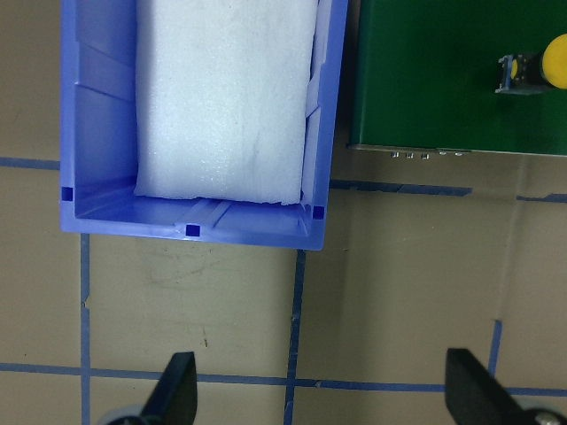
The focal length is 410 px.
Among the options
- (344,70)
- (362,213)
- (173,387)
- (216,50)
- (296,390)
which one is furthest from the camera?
(296,390)

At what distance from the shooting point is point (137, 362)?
0.48m

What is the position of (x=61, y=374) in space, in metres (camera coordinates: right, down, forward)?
(-0.262, 0.187, 0.478)

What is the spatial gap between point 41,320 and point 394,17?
48.7 centimetres

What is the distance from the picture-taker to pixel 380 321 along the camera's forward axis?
1.573ft

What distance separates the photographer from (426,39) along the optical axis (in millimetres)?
360

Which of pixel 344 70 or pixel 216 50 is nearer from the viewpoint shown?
pixel 216 50

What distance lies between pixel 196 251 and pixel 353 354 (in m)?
0.22

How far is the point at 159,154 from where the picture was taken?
0.41 m

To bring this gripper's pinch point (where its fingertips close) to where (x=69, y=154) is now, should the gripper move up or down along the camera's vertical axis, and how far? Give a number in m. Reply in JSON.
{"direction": "up", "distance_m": 0.102}

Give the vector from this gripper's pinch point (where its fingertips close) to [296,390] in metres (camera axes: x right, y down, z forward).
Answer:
(0.000, 0.153, 0.329)

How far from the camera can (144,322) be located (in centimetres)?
47.1

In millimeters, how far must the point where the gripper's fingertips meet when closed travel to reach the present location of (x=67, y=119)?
258

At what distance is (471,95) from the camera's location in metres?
0.37

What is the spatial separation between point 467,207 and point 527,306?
14.3 centimetres

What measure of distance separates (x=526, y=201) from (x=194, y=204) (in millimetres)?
366

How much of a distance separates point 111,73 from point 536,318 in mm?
526

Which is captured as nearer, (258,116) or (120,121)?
(120,121)

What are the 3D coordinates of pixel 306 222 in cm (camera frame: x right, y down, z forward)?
(1.7, 0.7, 33.9)

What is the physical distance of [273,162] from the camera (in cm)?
41.3

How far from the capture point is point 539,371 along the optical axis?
49.6 centimetres

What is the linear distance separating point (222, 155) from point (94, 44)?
145mm

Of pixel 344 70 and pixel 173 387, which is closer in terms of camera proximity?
pixel 173 387

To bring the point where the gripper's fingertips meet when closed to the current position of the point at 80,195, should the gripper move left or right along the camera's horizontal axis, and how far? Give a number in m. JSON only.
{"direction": "left", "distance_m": 0.171}

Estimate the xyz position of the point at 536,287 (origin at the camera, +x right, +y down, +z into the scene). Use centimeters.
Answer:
(29.3, 8.6, 47.9)

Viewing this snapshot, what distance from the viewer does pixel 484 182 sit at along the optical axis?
0.46m

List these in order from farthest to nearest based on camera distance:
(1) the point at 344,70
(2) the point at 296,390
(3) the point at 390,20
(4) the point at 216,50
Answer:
(2) the point at 296,390
(1) the point at 344,70
(4) the point at 216,50
(3) the point at 390,20
